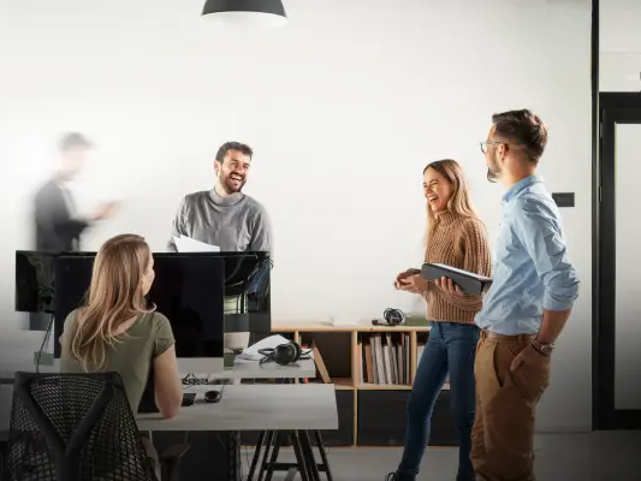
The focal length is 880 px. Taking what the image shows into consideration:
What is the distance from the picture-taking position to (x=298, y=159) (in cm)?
568

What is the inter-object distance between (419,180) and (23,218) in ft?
8.40

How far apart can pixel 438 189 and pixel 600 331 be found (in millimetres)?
2368

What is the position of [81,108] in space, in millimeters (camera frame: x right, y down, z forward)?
(-1535, -845, 5617)

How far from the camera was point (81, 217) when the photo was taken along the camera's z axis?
18.5 ft

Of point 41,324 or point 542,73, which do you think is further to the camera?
point 542,73

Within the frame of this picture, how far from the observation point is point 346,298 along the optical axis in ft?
18.7

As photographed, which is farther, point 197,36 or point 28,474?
point 197,36

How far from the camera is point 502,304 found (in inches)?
121

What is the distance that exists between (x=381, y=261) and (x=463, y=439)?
1991mm

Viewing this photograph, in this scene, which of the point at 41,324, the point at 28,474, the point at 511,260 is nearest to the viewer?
the point at 28,474

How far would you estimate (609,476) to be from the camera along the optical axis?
475 centimetres

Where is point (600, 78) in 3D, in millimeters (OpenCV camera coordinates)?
(1832, -1058, 5770)

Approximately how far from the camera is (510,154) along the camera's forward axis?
10.3ft

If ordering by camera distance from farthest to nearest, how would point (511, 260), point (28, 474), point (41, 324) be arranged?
point (41, 324), point (511, 260), point (28, 474)

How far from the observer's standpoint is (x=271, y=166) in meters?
5.67

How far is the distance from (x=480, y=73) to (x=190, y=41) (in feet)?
6.20

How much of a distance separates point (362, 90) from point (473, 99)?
72cm

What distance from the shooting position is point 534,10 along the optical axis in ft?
18.8

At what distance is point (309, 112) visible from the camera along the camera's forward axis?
568 centimetres

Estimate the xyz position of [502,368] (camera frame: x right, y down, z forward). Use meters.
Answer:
(0.63, 0.44, 3.04)

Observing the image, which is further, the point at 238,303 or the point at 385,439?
the point at 385,439

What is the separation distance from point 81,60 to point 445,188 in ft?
9.21
